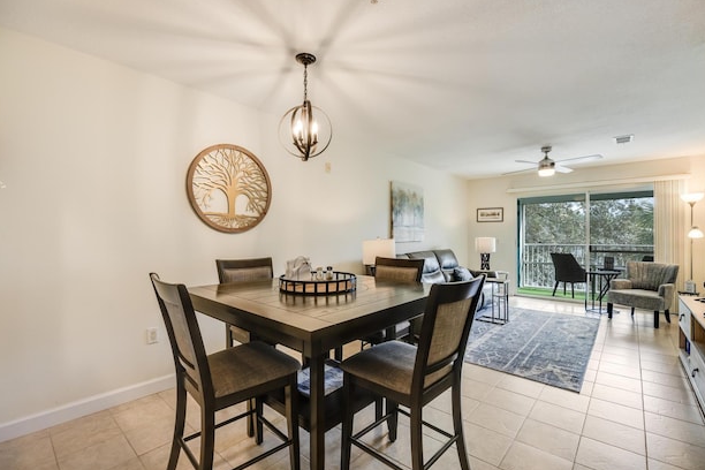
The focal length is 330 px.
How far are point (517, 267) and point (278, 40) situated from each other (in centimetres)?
608

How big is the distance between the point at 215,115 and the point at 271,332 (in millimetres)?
2281

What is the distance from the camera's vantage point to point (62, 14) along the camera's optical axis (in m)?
1.84

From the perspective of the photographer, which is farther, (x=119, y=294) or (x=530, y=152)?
(x=530, y=152)

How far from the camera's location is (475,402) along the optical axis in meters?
2.41

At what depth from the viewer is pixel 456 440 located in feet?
5.06

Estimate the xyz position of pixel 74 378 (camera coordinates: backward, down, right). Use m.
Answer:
(-2.24, 0.95, -1.85)

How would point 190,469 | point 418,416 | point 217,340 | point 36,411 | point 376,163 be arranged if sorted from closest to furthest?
point 418,416 < point 190,469 < point 36,411 < point 217,340 < point 376,163

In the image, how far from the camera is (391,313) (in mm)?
1498

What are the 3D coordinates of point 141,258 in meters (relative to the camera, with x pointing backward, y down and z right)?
(-2.50, 0.18, -1.58)

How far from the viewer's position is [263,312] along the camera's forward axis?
4.67 feet

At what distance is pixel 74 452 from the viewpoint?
189 centimetres

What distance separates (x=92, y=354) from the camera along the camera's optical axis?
2.31 meters

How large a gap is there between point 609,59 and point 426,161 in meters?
3.19

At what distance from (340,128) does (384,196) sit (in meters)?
1.36

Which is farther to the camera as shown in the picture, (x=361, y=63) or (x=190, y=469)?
(x=361, y=63)

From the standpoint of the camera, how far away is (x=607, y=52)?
6.95 ft

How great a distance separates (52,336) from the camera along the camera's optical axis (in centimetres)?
216

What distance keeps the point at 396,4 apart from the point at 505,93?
152cm

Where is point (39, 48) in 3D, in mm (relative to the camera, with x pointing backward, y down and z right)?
(-2103, -1174, -1969)

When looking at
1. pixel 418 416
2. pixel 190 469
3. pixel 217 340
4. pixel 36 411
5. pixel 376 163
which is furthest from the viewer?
pixel 376 163

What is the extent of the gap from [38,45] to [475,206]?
21.9 ft
